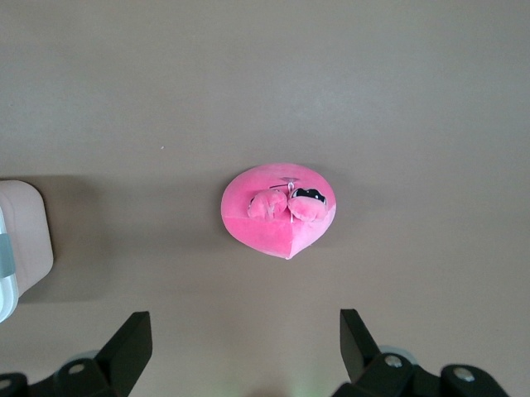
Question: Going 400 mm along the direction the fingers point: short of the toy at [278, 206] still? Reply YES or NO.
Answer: NO.

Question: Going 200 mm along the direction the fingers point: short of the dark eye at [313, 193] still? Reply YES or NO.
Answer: YES.

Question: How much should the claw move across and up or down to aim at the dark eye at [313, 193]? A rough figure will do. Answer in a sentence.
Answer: Shift it 77 mm to the right and 36 mm up.

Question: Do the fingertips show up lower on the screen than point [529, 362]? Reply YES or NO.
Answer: NO.

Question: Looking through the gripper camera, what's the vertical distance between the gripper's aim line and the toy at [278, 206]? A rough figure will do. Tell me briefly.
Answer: Approximately 19 mm up.

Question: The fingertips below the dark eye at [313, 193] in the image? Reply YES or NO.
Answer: YES.

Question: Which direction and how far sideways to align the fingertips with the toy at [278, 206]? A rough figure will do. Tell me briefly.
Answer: Approximately 29 mm to the right.

